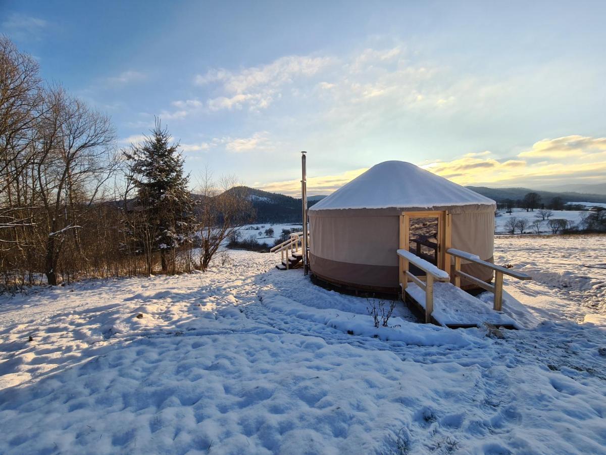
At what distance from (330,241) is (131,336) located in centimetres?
425

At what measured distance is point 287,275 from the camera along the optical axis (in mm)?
8234

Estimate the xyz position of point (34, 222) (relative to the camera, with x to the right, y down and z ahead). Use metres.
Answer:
(-7.17, -0.13, 6.84)

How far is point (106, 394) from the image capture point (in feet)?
7.30

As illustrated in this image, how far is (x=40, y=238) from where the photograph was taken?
22.4 ft

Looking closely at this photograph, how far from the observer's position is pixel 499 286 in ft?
13.3

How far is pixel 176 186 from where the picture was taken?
9836mm

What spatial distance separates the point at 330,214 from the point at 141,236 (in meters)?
6.59

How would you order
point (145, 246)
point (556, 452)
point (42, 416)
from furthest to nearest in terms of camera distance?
point (145, 246), point (42, 416), point (556, 452)

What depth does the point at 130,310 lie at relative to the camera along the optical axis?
4312 mm

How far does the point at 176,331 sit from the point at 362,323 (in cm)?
268

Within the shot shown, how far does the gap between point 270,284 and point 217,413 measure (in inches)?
202

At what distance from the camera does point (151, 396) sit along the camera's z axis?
2.19 metres

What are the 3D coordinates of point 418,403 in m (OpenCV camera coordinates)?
(0.87, 1.32, 1.92)

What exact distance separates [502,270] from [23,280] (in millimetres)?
10662

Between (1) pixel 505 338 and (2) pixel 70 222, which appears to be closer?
(1) pixel 505 338

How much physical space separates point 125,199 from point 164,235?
1911 millimetres

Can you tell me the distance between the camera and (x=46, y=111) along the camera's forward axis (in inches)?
252

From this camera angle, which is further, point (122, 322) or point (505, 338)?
point (122, 322)

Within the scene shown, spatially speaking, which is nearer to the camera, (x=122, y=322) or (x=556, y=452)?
(x=556, y=452)

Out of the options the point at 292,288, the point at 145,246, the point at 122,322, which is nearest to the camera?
the point at 122,322

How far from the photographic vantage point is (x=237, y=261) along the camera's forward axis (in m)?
12.6

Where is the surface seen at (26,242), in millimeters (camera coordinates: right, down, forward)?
(-7122, 397, 6602)
